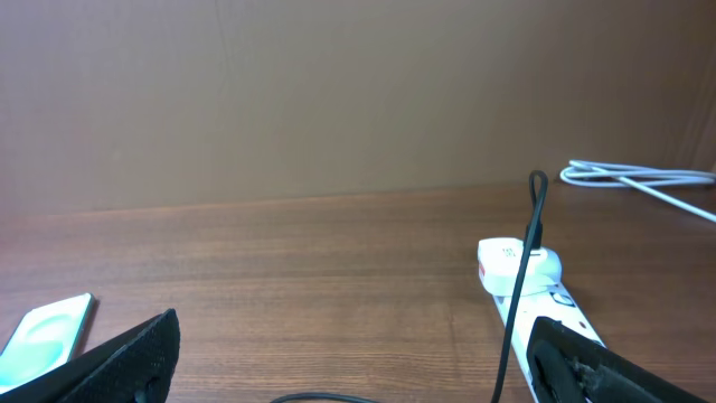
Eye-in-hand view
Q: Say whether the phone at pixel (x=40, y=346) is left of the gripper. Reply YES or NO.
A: YES
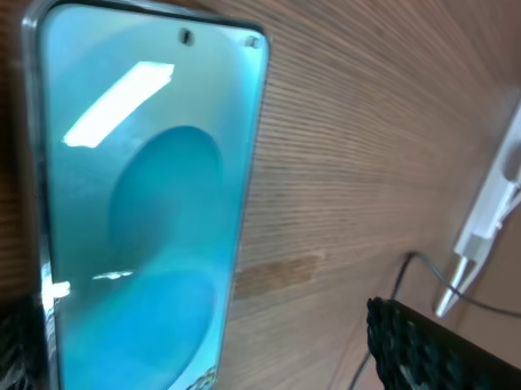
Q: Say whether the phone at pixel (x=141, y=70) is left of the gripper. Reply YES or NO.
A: YES
